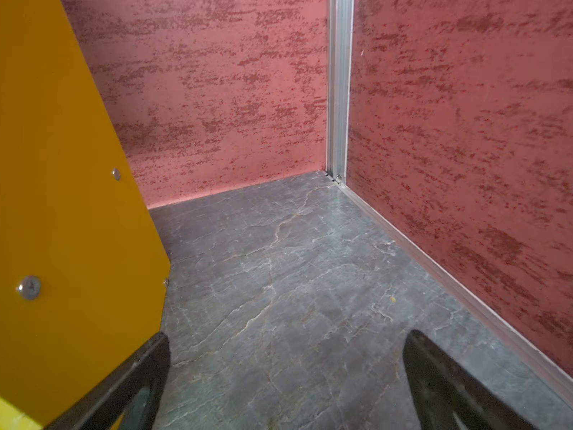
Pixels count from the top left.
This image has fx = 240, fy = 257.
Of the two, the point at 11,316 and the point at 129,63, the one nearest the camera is the point at 11,316.
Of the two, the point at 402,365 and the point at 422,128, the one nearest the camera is the point at 402,365.
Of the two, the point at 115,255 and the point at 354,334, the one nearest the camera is the point at 115,255.
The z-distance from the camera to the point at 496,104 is 9.2 in.
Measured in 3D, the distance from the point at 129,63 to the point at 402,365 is 19.5 in.
